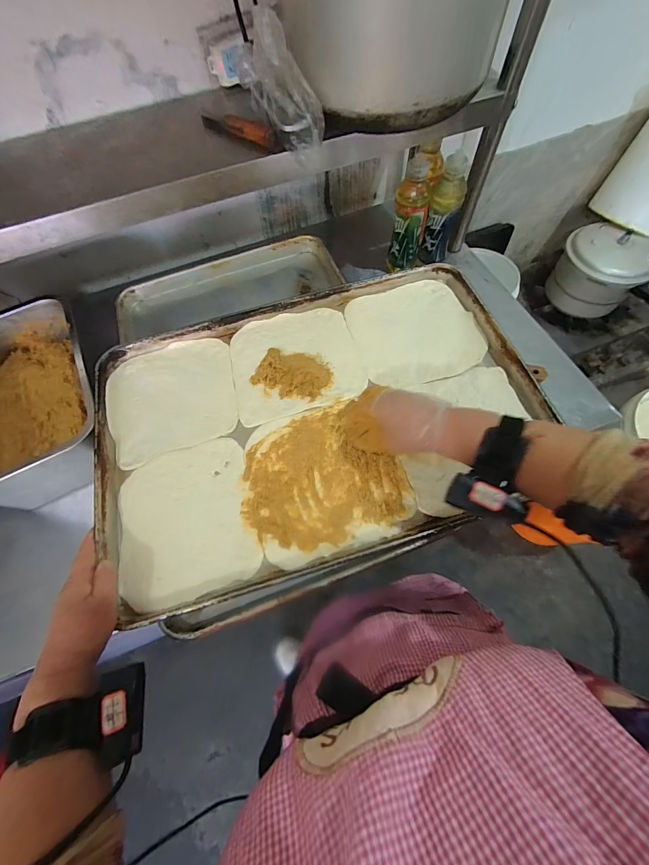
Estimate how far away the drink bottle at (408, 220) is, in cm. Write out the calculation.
Endpoints: (419, 152), (402, 271)
Physical size: about 25.9 cm
Apparent size = sqrt((419 - 402)^2 + (271 - 152)^2) = 120 px
Focal length: about 330 px
Depth = focal length * physical size / apparent size = 330 * 25.9 / 120 = 71.2 cm
